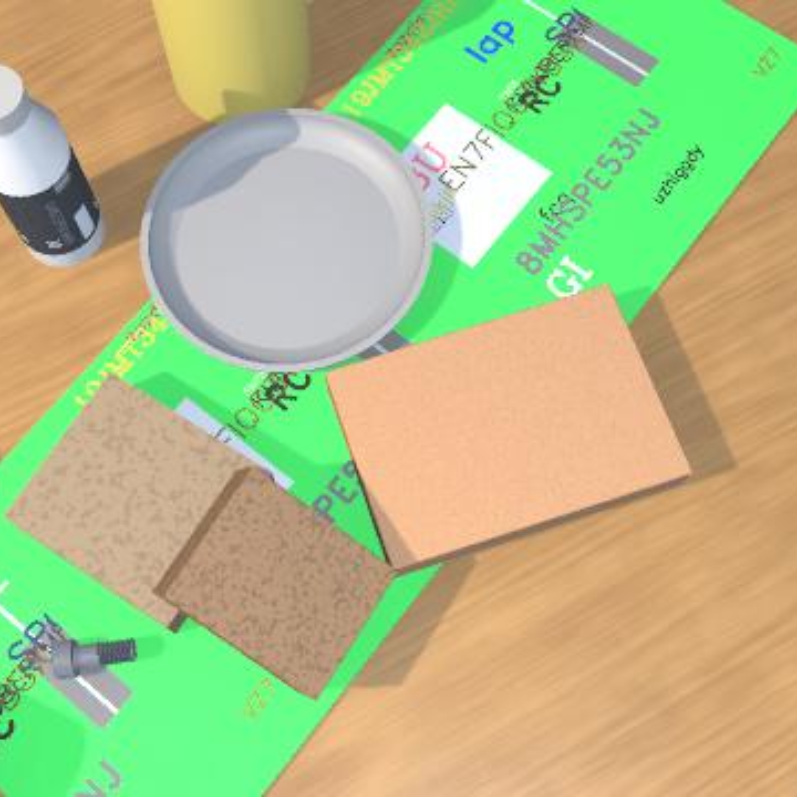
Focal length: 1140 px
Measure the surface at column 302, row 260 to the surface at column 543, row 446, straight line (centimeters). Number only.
17
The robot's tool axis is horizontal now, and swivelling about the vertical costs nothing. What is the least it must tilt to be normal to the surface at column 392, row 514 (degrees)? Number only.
90
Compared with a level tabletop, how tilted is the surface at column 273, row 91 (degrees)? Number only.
90
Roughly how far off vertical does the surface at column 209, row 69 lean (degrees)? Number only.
0
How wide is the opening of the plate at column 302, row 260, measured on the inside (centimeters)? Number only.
15
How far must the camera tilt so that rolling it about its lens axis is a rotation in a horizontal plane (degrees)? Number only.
19
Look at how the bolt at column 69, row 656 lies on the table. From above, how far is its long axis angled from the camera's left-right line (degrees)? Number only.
9
